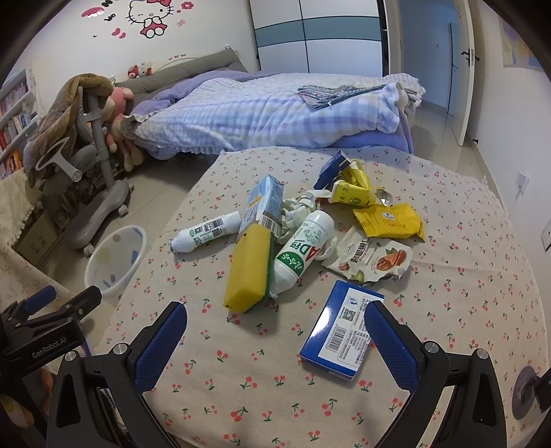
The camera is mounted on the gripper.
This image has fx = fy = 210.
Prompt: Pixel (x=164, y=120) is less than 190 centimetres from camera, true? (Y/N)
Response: Y

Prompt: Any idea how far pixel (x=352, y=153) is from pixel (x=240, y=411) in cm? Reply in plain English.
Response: Best guess: 51.6 centimetres.

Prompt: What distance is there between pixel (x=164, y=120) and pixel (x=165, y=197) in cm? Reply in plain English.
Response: About 43.9 centimetres.

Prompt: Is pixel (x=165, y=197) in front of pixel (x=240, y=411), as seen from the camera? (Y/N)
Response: N

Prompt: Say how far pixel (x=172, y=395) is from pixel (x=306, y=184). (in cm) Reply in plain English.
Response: Approximately 39.2 centimetres.

